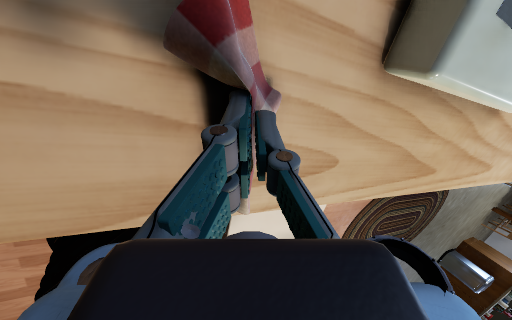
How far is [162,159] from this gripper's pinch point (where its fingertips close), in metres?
0.10

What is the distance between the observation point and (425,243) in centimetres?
342.5

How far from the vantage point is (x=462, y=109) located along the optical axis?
1.168 ft

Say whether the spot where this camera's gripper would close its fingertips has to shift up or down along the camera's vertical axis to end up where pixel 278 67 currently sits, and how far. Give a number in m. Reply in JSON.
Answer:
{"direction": "up", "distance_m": 0.065}

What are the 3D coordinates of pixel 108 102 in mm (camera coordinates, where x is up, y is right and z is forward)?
(40, -102, 150)

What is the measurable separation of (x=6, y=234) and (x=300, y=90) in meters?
0.27

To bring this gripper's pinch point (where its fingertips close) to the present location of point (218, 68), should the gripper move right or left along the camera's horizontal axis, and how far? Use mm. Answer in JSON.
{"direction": "left", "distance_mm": 18}

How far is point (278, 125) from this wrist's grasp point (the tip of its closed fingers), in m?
0.09

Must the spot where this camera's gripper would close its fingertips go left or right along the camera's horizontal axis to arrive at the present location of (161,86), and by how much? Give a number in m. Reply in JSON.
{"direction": "left", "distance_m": 0.067}

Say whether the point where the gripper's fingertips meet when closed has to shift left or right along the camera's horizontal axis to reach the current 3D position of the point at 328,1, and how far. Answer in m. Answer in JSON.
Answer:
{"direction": "right", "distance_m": 0.061}

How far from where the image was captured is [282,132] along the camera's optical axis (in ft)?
0.74

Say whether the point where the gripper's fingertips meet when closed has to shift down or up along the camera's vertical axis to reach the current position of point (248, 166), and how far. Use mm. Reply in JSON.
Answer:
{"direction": "down", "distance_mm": 19}

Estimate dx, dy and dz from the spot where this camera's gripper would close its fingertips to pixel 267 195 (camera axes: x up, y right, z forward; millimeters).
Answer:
(-58, 16, 130)

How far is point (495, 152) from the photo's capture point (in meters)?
0.52

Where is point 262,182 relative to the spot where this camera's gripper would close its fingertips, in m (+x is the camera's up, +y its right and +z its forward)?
(-0.041, 0.009, 0.116)

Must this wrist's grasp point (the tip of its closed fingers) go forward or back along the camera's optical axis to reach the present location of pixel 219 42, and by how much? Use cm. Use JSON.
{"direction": "back", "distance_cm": 2.1}

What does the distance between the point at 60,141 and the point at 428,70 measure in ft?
0.98

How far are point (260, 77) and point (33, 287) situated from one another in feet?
4.92

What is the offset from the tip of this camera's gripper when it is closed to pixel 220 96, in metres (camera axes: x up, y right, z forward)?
(0.038, -0.028, 0.048)

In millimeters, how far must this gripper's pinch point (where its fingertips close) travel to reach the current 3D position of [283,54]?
95
